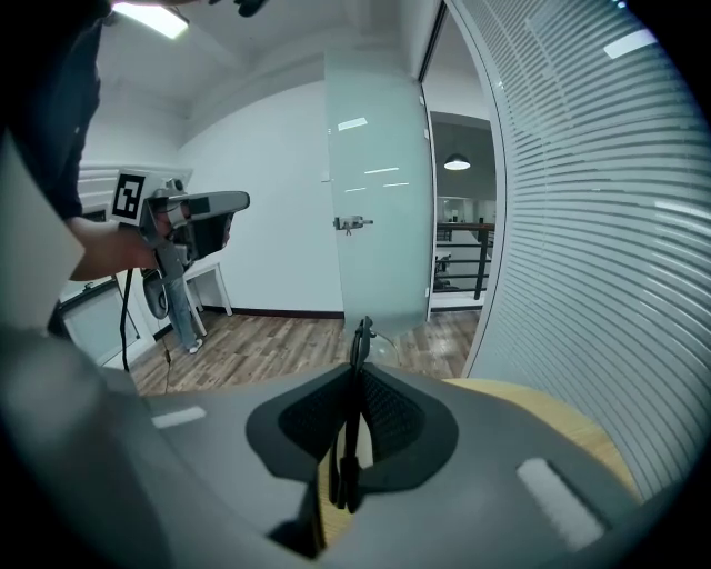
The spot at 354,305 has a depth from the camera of 3.7 feet.
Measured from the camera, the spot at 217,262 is 5.8 feet away.
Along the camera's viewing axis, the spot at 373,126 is 2.8 feet out.
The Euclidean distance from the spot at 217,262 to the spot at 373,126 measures 7.3 feet.
